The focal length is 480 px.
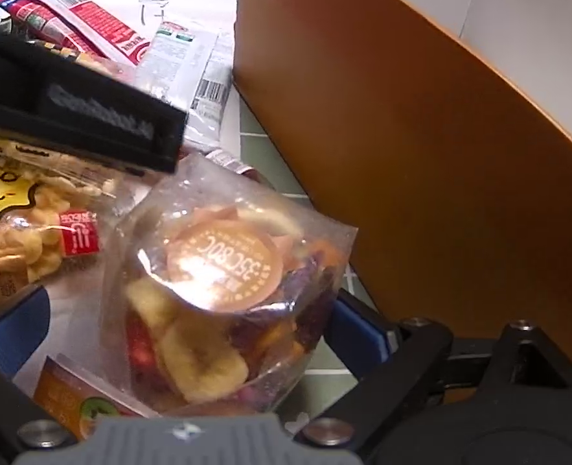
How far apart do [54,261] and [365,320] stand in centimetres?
12.3

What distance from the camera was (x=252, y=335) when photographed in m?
0.11

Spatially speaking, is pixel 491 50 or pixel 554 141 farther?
pixel 491 50

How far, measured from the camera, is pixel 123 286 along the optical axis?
11.5cm

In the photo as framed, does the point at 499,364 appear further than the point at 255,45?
No

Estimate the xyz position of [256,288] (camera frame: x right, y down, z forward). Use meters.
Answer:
(-0.007, 0.013, 0.115)

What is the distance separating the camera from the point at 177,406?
0.383ft

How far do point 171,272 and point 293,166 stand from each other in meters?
0.15

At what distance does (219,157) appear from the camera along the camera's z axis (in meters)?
0.25

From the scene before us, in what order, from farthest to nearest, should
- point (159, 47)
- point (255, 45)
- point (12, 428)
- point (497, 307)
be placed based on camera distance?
point (159, 47) > point (255, 45) > point (497, 307) > point (12, 428)

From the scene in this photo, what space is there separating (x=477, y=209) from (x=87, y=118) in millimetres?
113

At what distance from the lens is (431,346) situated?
0.09 meters

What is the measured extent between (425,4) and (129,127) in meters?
0.29

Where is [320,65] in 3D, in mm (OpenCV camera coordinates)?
(16, -71, 202)

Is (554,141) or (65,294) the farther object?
(65,294)

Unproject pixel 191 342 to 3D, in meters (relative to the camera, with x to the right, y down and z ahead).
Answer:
(-0.022, 0.026, 0.112)

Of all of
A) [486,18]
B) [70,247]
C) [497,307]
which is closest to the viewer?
[497,307]

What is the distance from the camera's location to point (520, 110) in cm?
11.7

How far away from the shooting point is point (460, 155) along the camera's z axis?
0.465 feet

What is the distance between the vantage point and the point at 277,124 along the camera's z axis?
25.3 cm

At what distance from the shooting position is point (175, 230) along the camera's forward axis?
12.1 cm

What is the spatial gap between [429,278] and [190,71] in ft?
0.62

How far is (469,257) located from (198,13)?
0.31 meters
